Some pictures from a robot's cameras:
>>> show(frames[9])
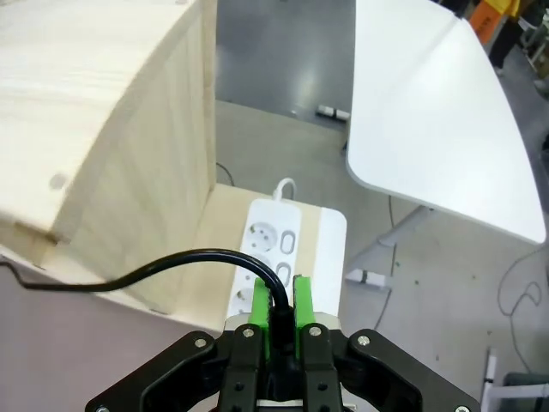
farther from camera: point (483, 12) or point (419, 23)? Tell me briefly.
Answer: Point (483, 12) is deeper.
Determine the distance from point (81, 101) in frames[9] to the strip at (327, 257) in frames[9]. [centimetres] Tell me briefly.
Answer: Estimated: 35.9 cm.
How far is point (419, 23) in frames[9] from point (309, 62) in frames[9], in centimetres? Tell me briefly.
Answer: Close to 118.8 cm.
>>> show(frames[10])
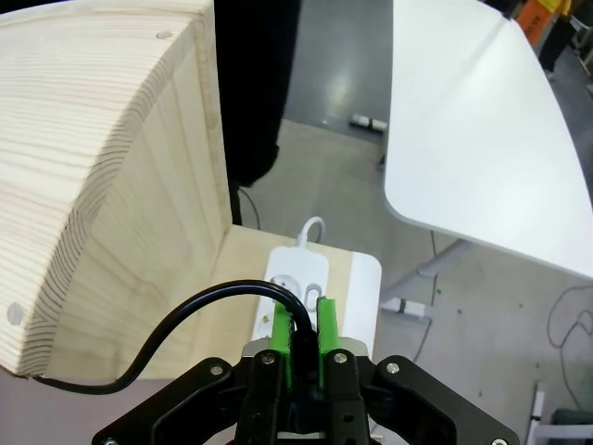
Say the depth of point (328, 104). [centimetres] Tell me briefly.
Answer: Its depth is about 181.8 cm.
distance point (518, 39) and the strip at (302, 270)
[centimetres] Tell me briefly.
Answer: approx 133.4 cm
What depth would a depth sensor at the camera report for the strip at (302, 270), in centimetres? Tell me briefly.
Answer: 36.7 cm or so.
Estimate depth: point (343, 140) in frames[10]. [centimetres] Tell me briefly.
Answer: About 171.5 cm from the camera.
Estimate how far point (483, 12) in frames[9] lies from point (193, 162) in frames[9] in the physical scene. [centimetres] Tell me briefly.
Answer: Close to 366.0 cm.
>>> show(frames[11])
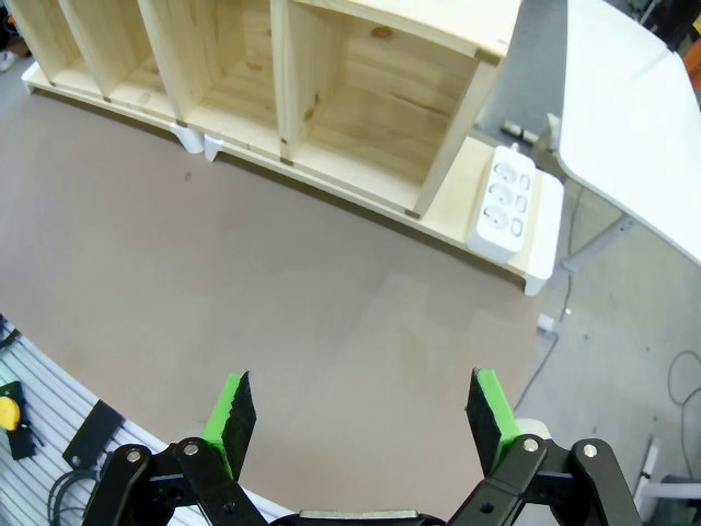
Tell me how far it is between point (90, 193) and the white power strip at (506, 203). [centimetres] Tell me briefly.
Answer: 65.6 cm
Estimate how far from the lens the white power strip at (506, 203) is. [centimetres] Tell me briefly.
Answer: Somewhere near 51.9 cm.
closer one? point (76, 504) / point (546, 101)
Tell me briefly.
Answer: That would be point (76, 504).
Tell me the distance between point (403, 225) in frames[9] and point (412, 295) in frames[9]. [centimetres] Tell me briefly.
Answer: My estimate is 72.3 cm.
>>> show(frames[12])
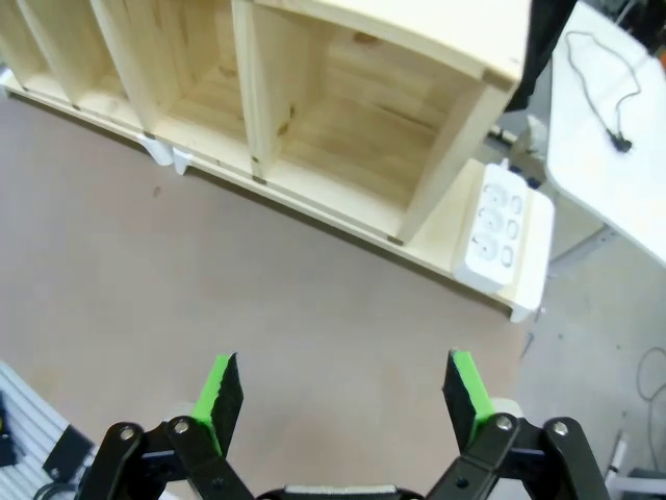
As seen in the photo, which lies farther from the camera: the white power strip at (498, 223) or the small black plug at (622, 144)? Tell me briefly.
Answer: The small black plug, I'd say.
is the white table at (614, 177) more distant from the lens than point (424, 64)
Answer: yes
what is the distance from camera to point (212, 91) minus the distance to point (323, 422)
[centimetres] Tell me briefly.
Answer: Point (212, 91) sits 7.6 cm further back.
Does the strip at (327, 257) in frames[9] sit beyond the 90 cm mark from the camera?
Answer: no
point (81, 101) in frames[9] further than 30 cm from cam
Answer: no
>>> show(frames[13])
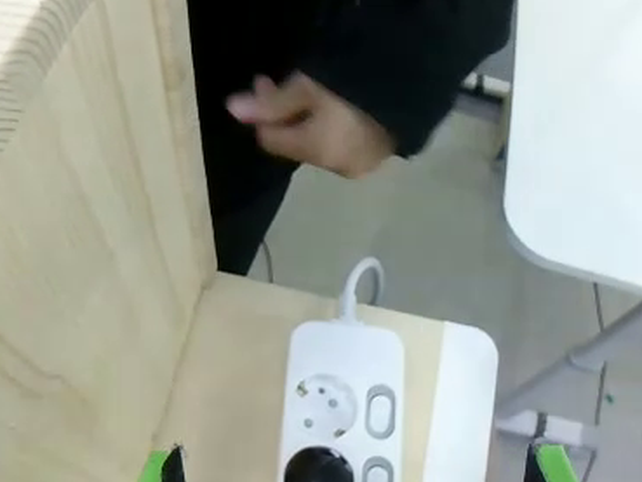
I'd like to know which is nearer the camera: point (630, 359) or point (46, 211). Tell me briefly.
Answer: Point (46, 211) is closer to the camera.
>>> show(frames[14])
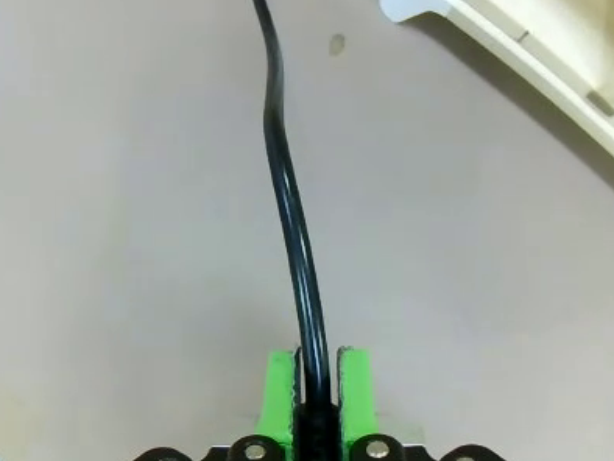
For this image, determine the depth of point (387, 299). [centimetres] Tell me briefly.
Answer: Maybe 34.3 cm.
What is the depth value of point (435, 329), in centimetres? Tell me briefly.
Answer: The depth is 34.3 cm.
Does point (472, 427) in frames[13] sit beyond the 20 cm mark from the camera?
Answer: yes
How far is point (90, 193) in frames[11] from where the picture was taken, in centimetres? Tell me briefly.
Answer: Close to 55.8 cm.
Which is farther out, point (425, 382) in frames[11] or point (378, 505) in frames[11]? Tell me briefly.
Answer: Point (425, 382) in frames[11] is the more distant one.
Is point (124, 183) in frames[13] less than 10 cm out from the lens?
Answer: no
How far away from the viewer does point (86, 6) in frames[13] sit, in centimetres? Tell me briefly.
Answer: About 15.3 cm.
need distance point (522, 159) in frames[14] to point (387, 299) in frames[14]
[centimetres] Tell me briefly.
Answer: About 13.5 cm apart.
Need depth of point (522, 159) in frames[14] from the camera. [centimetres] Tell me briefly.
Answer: I'd say 36.3 cm.
